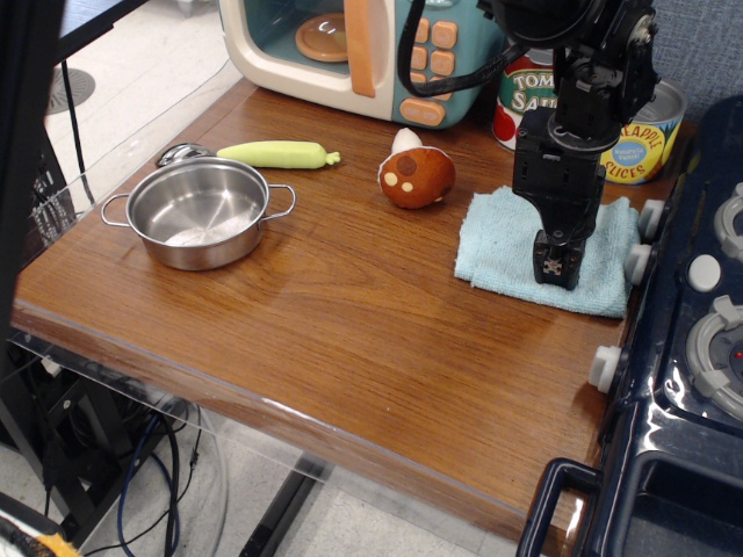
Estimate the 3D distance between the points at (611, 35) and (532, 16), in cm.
6.3
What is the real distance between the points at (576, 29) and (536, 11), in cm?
3.3
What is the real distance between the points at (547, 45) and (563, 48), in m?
0.028
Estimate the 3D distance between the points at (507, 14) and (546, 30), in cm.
1.9
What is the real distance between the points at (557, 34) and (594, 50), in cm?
4.8
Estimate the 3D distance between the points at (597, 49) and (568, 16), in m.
0.050
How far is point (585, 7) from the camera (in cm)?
27.4
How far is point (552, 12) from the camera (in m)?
0.268
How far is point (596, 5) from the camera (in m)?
0.278
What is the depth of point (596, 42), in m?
0.321
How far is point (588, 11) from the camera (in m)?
0.277
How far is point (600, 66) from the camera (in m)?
0.331
